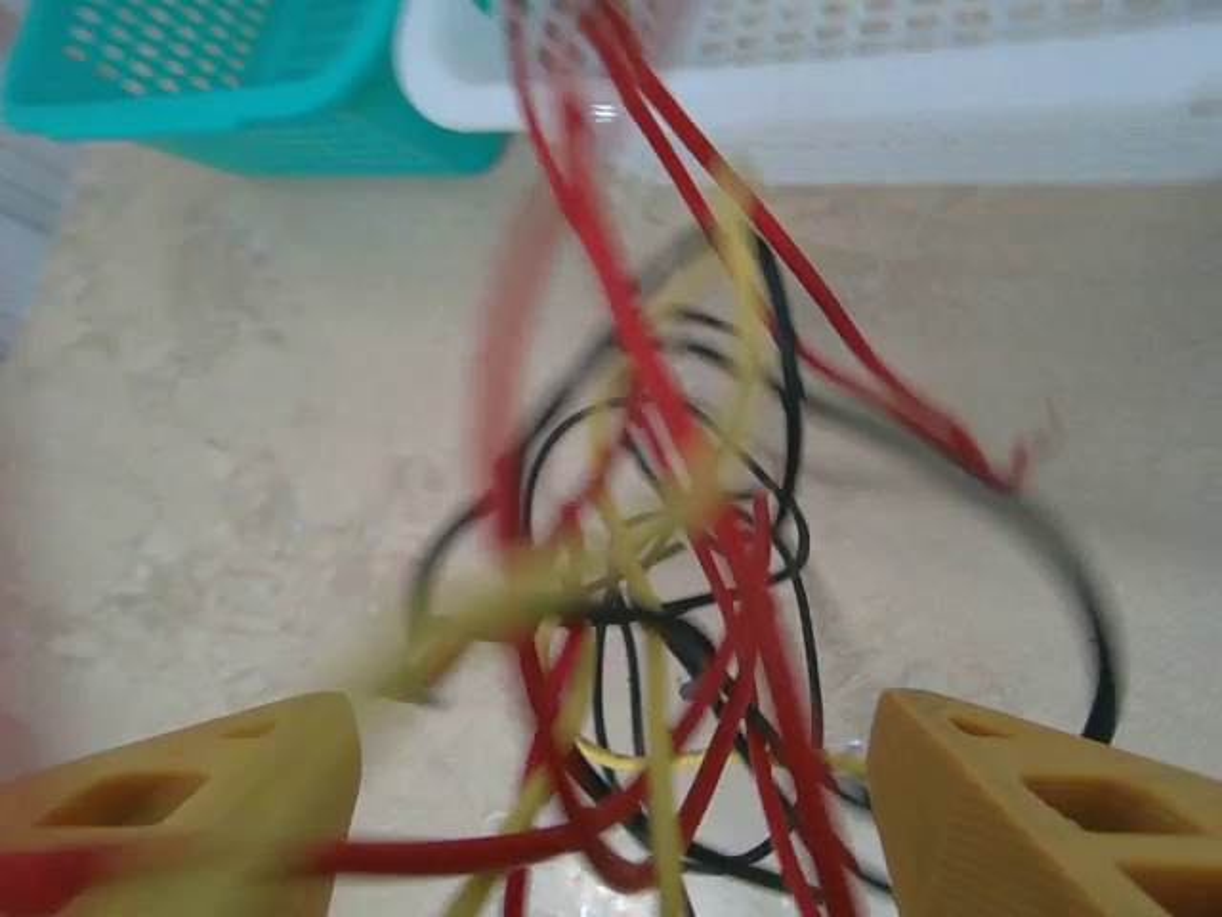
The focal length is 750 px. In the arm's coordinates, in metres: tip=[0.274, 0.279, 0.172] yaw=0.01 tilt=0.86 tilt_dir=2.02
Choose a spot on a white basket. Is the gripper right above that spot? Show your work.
White basket: at (837, 90)
Spot straight below the gripper: (844, 697)
Offset right in the picture ≈ 0.028 m
Offset up in the picture ≈ 0.126 m
Picture right, in the arm's axes = (cos(yaw), sin(yaw)) = (cos(0.01), sin(0.01)) = (1.000, 0.010)
Picture up, in the arm's axes = (-sin(yaw), cos(yaw)) = (-0.010, 1.000)
Move = offset right * picture right + offset up * picture up = 0.028 * (1.000, 0.010) + 0.126 * (-0.010, 1.000) = (0.027, 0.126) m
New position = tip + move = (0.274, 0.279) + (0.027, 0.126) = (0.301, 0.405) m
Distance to move = sqrt(0.027^2 + 0.126^2) = 0.129 m
Lined up (within 0.02 m)? 0.129 >= 0.02, so no
